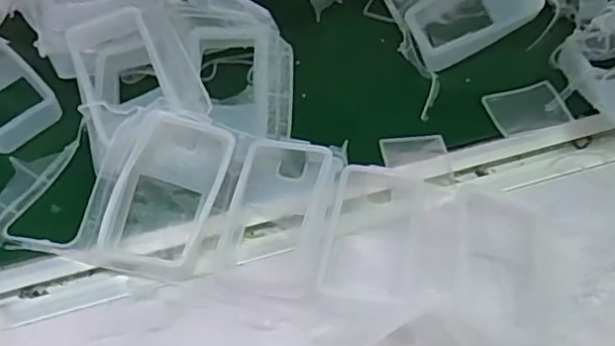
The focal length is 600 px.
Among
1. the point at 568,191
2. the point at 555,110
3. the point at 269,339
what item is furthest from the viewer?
the point at 555,110

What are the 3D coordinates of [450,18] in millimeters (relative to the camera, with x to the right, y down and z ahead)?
(111, -119, 481)

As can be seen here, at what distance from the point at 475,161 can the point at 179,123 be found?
0.203 meters

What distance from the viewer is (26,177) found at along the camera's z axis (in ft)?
1.321

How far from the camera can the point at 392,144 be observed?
427 millimetres

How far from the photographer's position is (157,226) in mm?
366

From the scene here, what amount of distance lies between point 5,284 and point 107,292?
0.211 feet

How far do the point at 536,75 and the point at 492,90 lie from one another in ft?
0.128

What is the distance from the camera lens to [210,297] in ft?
1.142

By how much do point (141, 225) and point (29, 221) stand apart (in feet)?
0.266

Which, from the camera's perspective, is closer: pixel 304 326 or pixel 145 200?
pixel 304 326

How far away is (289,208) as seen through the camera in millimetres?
386

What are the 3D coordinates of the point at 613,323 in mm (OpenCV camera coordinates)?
(178, 88, 345)

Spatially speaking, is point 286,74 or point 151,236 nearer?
point 151,236

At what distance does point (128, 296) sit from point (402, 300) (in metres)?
0.161

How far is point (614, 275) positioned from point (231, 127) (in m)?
0.259

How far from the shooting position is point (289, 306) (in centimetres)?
34.0

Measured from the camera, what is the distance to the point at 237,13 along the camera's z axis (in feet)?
1.397

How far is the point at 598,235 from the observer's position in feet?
1.260

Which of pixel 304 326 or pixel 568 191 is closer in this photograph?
pixel 304 326

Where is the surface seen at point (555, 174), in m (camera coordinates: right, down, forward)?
(0.169, 0.002, 0.415)

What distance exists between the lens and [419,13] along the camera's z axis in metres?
0.485

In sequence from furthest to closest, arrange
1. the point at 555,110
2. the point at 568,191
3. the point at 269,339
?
the point at 555,110, the point at 568,191, the point at 269,339
